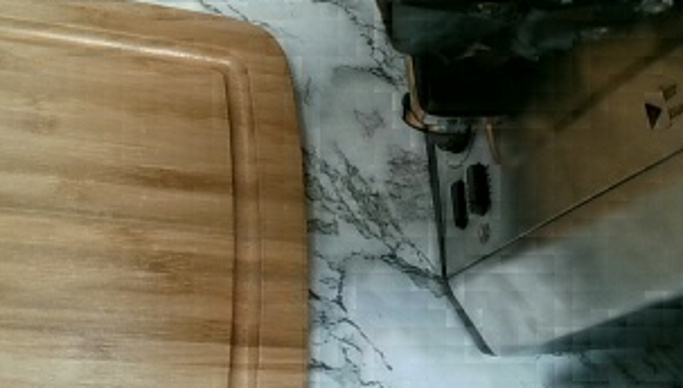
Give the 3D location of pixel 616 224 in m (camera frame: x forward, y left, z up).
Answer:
(0.157, -0.062, -0.007)

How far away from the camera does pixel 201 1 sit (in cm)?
28.9

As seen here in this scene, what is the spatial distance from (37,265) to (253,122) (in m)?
0.088

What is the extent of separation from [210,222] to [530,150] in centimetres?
11.4

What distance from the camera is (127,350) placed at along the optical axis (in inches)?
8.84

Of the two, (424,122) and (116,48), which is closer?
(424,122)

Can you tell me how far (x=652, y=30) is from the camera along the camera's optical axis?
0.141 m

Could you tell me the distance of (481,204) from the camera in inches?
8.47

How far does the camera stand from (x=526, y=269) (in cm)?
19.6

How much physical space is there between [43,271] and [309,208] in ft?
0.320

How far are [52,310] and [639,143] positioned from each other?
0.180 meters

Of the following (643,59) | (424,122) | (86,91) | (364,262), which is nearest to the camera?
(643,59)

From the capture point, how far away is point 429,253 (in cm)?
27.6

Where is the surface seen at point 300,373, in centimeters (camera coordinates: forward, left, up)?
(23.5, 1.4, -6.0)

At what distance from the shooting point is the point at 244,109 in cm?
26.0

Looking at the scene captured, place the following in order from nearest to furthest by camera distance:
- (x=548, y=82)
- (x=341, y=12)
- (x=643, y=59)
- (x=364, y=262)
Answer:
(x=643, y=59)
(x=548, y=82)
(x=364, y=262)
(x=341, y=12)

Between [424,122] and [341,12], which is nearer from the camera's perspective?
[424,122]

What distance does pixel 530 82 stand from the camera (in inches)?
7.34

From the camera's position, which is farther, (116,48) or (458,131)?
(116,48)

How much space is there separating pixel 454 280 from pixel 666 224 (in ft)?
0.330

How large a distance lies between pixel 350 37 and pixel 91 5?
0.343ft

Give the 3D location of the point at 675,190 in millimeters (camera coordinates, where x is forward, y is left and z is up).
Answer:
(140, -67, 1)

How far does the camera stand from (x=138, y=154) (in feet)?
0.804
